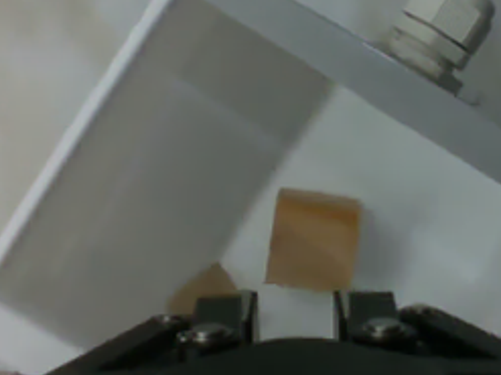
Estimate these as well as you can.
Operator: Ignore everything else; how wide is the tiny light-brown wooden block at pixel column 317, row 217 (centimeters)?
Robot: My estimate is 3.0 cm.
